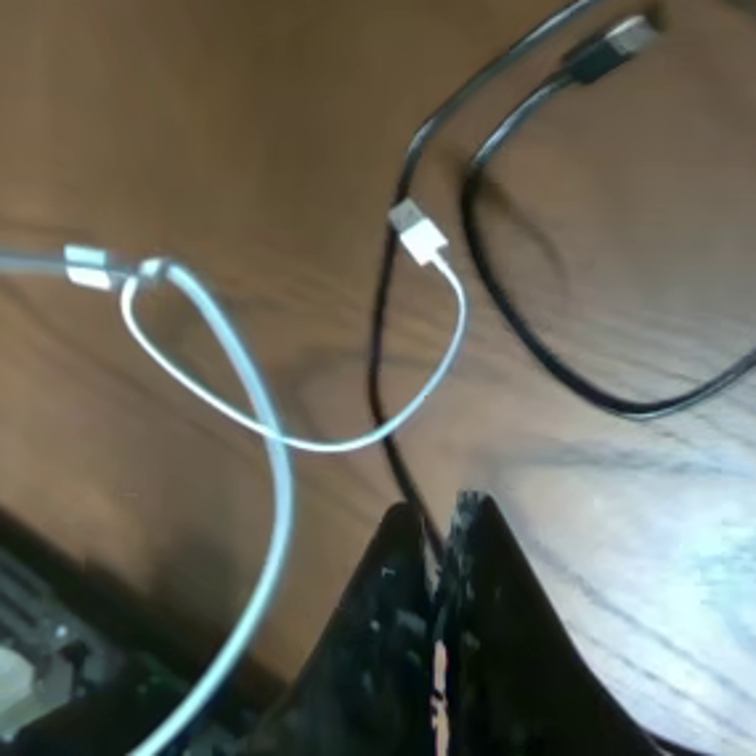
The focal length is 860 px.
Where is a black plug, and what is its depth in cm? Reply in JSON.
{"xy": [622, 41], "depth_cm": 30.7}
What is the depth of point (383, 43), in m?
0.374
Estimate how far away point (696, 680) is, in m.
0.310
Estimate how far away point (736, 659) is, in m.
0.302
